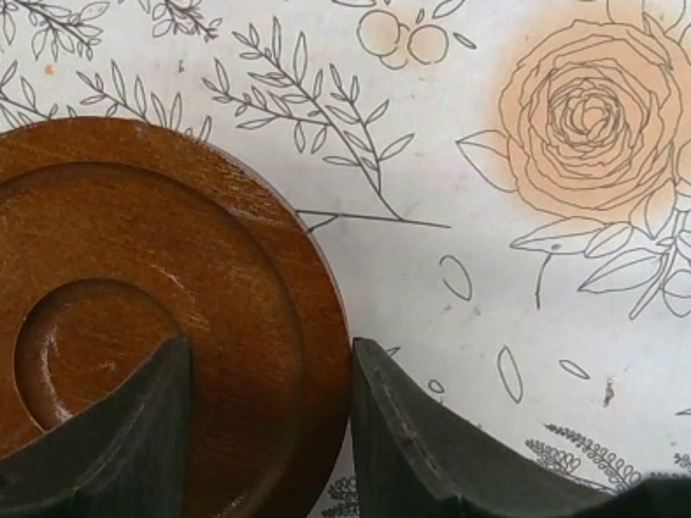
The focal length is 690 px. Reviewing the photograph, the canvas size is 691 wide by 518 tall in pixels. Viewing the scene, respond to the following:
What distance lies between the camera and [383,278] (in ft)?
0.50

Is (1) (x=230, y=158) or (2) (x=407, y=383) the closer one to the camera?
(2) (x=407, y=383)

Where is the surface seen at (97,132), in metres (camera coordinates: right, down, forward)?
(-0.050, -0.025, 0.135)

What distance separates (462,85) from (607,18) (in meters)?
0.03

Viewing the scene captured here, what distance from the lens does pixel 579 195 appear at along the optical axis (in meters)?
0.15

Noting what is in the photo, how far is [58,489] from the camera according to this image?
7.0 centimetres

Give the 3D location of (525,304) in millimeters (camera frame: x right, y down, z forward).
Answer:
(39, 10, 153)

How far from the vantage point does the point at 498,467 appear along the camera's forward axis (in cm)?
8.2

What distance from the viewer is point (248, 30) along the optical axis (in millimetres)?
146

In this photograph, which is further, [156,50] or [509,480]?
[156,50]

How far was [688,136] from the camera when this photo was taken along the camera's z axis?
0.488ft

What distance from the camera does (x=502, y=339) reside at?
0.15m

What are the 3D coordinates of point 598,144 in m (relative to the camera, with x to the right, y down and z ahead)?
(0.052, -0.024, 0.149)

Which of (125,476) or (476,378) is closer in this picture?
(125,476)

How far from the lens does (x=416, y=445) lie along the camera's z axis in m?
0.09

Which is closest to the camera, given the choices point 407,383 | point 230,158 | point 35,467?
point 35,467

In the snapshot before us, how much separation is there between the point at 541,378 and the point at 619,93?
0.204 feet

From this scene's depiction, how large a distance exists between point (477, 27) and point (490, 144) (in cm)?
2.4

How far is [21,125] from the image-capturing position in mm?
149

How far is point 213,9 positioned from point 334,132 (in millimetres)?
37

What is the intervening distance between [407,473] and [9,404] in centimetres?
10.4

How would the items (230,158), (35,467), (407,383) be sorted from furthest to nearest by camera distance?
(230,158) → (407,383) → (35,467)

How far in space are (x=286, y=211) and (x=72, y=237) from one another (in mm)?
46
